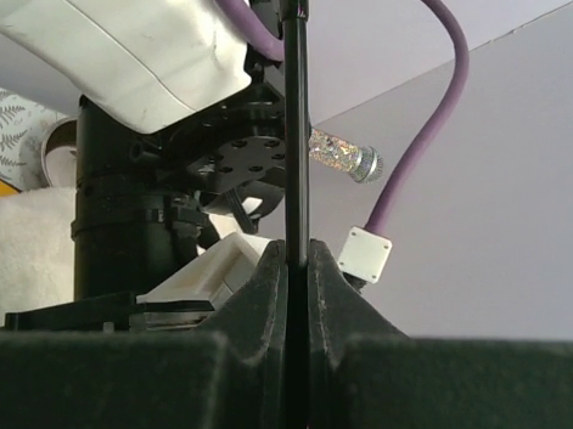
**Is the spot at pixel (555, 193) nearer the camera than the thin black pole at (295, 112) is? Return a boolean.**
false

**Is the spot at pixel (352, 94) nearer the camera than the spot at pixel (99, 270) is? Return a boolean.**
false

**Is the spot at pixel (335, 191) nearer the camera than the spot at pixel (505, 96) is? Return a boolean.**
false

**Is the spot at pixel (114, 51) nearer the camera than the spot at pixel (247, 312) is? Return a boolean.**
false

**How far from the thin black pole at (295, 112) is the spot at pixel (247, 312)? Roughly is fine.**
approx. 5 cm

